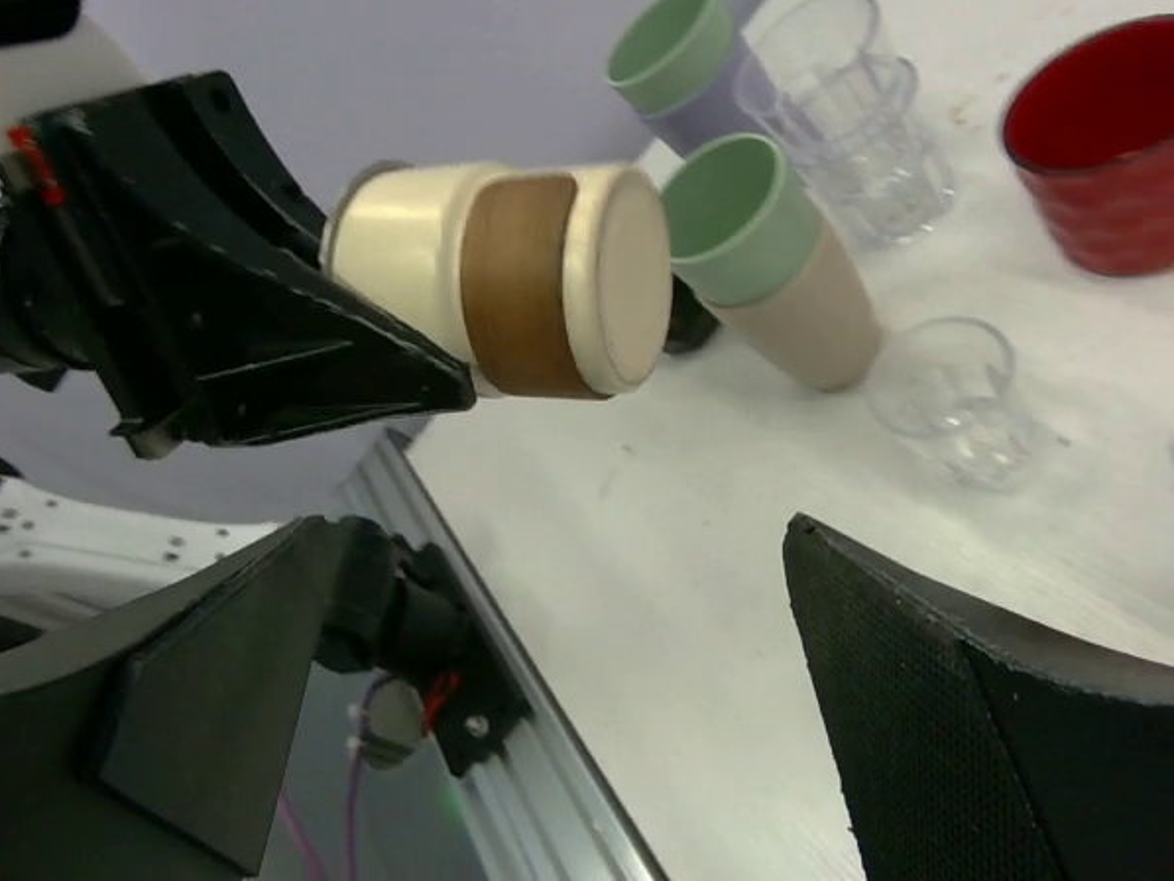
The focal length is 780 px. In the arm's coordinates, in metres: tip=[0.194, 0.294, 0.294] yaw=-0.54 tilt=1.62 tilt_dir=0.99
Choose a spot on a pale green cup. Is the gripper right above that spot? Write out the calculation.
Pale green cup: pixel (734, 177)
Where the gripper would land: (1031, 828)
Error right in the image ≈ 0.010 m (as if seen from straight overhead; perspective puts the point's pixel left of the landing spot)
Error up in the image ≈ 0.280 m
Image right, in the arm's axes = (cos(yaw), sin(yaw)) = (cos(-0.54), sin(-0.54)) = (0.858, -0.514)
Image up, in the arm's axes = (-sin(yaw), cos(yaw)) = (0.514, 0.858)
Move = error right × image right + error up × image up = 0.010 × (0.858, -0.514) + 0.280 × (0.514, 0.858) = (0.153, 0.235) m
Goal = tip + move = (0.194, 0.294) + (0.153, 0.235) = (0.347, 0.529) m
Distance to move = √(0.153² + 0.235²) = 0.280 m
Lined up (within 0.02 m)? 0.280 ≥ 0.02, so no
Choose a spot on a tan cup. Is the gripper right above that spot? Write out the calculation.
Tan cup: pixel (817, 331)
Where the gripper would land: (1031, 828)
Error right in the image ≈ 0.004 m
Error up in the image ≈ 0.229 m
Image right, in the arm's axes = (cos(yaw), sin(yaw)) = (cos(-0.54), sin(-0.54)) = (0.858, -0.514)
Image up, in the arm's axes = (-sin(yaw), cos(yaw)) = (0.514, 0.858)
Move = error right × image right + error up × image up = 0.004 × (0.858, -0.514) + 0.229 × (0.514, 0.858) = (0.121, 0.194) m
Goal = tip + move = (0.194, 0.294) + (0.121, 0.194) = (0.315, 0.488) m
Distance to move = √(0.121² + 0.194²) = 0.229 m
Lined up (within 0.02 m)? 0.229 ≥ 0.02, so no
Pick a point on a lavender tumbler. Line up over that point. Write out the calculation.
Lavender tumbler: pixel (673, 65)
Where the gripper would land: (1031, 828)
Error right in the image ≈ 0.001 m
Error up in the image ≈ 0.397 m
Image right, in the arm's axes = (cos(yaw), sin(yaw)) = (cos(-0.54), sin(-0.54)) = (0.858, -0.514)
Image up, in the arm's axes = (-sin(yaw), cos(yaw)) = (0.514, 0.858)
Move = error right × image right + error up × image up = 0.001 × (0.858, -0.514) + 0.397 × (0.514, 0.858) = (0.205, 0.340) m
Goal = tip + move = (0.194, 0.294) + (0.205, 0.340) = (0.399, 0.634) m
Distance to move = √(0.205² + 0.340²) = 0.397 m
Lined up before moving (within 0.02 m)? 0.397 ≥ 0.02, so no
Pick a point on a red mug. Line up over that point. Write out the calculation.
Red mug: pixel (1088, 122)
Where the gripper would land: (1031, 828)
Error right in the image ≈ 0.159 m
Error up in the image ≈ 0.283 m
Image right, in the arm's axes = (cos(yaw), sin(yaw)) = (cos(-0.54), sin(-0.54)) = (0.858, -0.514)
Image up, in the arm's axes = (-sin(yaw), cos(yaw)) = (0.514, 0.858)
Move = error right × image right + error up × image up = 0.159 × (0.858, -0.514) + 0.283 × (0.514, 0.858) = (0.282, 0.161) m
Goal = tip + move = (0.194, 0.294) + (0.282, 0.161) = (0.476, 0.455) m
Distance to move = √(0.282² + 0.161²) = 0.325 m
Lined up before moving (within 0.02 m)? 0.325 ≥ 0.02, so no
